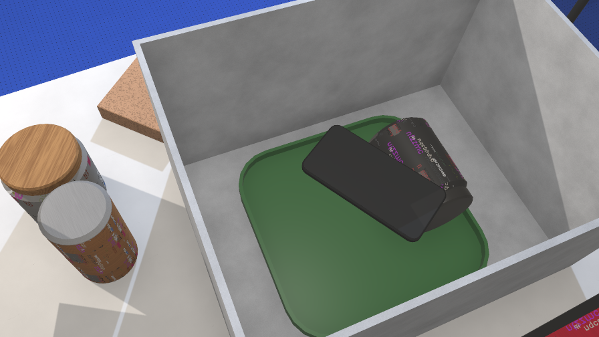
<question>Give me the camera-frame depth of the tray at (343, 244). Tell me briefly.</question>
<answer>Its depth is about 23.0 inches.</answer>
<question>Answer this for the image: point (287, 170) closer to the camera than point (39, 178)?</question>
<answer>no</answer>
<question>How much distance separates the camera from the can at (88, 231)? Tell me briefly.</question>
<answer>Somewhere near 17.8 inches.</answer>
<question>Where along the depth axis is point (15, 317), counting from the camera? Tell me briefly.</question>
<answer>About 20.8 inches from the camera.</answer>
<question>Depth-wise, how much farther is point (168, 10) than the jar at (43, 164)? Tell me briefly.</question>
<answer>Estimated 48.6 inches.</answer>
